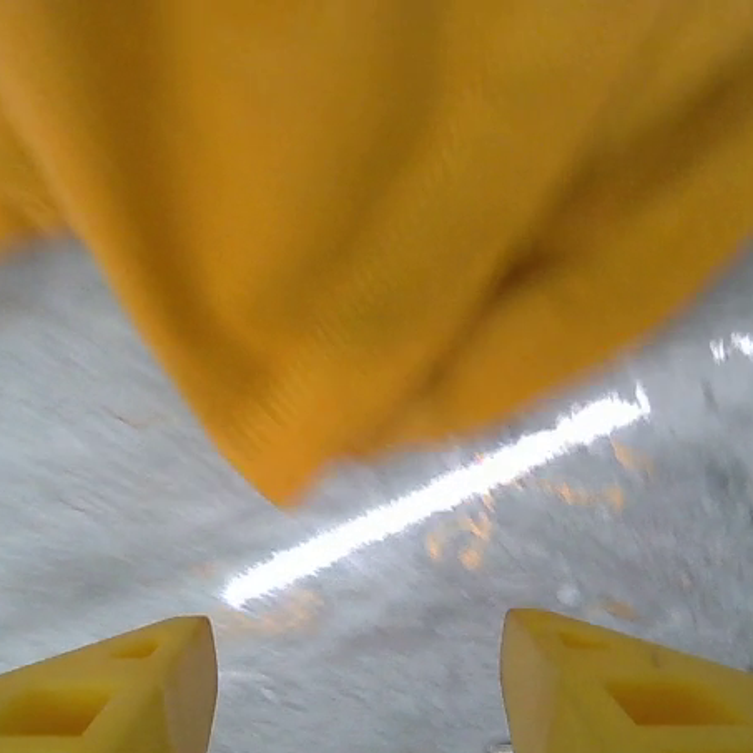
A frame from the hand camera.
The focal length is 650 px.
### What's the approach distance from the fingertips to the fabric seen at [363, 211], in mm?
73 millimeters.

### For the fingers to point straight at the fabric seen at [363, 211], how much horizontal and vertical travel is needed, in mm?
Right by 1 millimeter; up by 49 millimeters.

